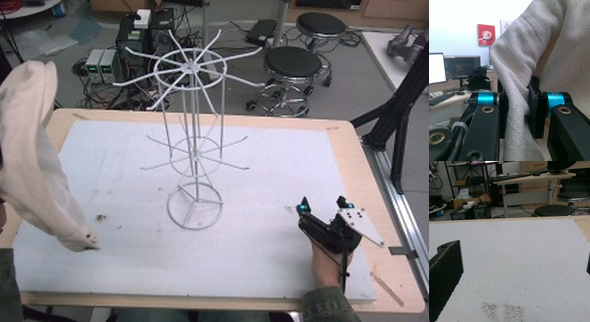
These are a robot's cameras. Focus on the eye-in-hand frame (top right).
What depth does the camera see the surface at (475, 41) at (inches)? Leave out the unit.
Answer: 135.2
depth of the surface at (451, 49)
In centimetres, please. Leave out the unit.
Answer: 307.6
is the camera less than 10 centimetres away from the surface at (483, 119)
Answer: yes
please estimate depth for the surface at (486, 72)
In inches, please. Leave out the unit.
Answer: 76.1
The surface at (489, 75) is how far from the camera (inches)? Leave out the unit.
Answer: 122.4
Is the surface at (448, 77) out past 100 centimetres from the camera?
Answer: yes
